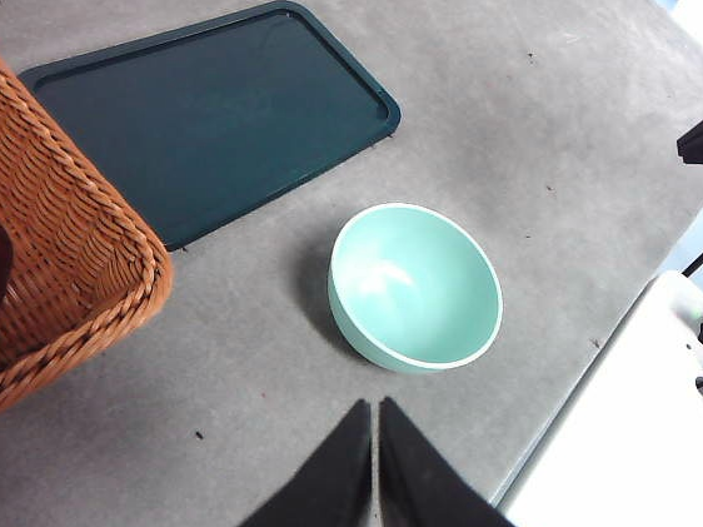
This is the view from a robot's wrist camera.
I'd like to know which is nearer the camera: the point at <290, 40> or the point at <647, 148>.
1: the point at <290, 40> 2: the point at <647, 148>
1: the point at <290, 40>
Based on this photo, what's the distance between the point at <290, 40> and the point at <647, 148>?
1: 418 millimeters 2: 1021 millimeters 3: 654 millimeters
1: 418 millimeters
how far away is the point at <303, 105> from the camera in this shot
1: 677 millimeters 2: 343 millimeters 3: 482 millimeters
3: 482 millimeters
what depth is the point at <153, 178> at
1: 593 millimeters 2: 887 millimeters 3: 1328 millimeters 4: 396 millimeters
4: 396 millimeters
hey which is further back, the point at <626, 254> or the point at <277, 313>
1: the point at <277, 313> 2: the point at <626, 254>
2: the point at <626, 254>
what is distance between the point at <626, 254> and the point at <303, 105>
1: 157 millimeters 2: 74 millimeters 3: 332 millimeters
3: 332 millimeters
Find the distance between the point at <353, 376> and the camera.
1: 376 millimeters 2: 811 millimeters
1: 376 millimeters
